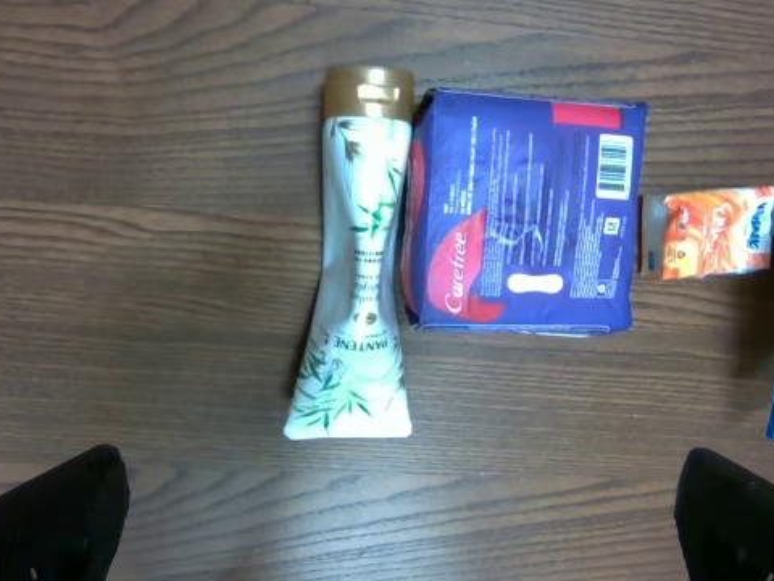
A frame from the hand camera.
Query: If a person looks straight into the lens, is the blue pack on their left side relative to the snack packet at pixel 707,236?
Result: no
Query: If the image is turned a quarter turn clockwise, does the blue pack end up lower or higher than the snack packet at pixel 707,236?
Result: higher
